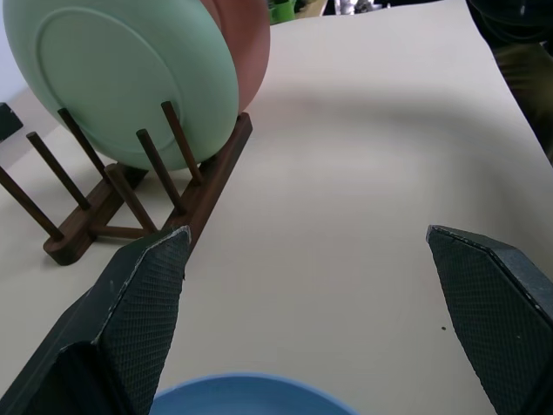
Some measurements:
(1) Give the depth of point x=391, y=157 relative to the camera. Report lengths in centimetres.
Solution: 31.4
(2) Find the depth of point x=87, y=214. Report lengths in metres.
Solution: 0.310
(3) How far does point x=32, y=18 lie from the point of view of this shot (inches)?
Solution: 9.2
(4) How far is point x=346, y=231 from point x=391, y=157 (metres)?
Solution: 0.099
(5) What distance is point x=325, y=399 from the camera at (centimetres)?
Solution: 15.5
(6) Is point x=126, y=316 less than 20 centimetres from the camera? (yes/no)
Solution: yes
